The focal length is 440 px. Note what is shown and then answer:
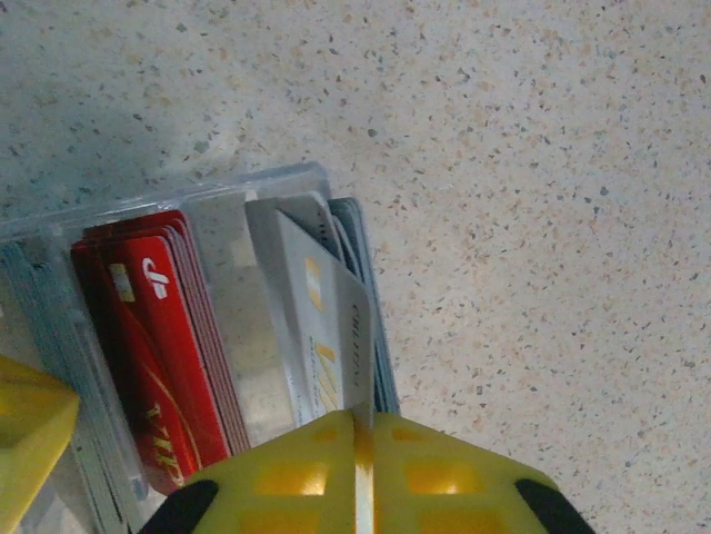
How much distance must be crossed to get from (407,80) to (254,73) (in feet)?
0.19

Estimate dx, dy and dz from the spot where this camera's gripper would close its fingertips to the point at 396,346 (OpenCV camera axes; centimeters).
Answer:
(1.5, -0.3, 9.1)

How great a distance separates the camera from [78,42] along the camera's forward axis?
14.0cm

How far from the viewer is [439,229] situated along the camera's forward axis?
180mm

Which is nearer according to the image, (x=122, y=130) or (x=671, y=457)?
(x=122, y=130)

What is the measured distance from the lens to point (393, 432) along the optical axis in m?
0.08

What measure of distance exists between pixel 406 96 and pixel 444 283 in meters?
0.08

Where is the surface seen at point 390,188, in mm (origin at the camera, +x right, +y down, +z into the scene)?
(13, -33, 172)

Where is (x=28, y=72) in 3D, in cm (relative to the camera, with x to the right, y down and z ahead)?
(-10.6, -6.4, 13.8)

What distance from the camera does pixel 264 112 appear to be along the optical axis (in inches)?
6.17

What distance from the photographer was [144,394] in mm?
125

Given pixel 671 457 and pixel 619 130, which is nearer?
pixel 619 130

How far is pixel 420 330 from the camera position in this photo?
18.6 cm

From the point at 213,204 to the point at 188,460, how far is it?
0.09 m

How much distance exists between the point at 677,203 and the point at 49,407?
9.99 inches

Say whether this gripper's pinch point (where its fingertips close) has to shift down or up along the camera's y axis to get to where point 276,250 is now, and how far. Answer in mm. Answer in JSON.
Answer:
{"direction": "up", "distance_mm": 40}

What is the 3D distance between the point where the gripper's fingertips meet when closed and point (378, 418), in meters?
0.01

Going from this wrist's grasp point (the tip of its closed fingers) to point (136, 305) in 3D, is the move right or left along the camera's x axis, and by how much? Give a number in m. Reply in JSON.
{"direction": "left", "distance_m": 0.060}

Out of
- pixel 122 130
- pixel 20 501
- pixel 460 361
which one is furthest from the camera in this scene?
pixel 460 361

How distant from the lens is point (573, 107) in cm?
18.4

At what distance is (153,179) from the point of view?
5.98 inches

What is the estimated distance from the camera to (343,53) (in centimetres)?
15.9

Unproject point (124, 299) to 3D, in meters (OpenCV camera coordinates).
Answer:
(-0.062, 0.008, 0.116)

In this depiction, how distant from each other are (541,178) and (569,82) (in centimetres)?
4.1

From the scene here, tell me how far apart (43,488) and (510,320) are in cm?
19.8

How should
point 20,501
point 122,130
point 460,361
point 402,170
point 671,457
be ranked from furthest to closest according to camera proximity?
1. point 671,457
2. point 460,361
3. point 402,170
4. point 122,130
5. point 20,501

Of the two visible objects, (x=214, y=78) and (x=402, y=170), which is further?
(x=402, y=170)
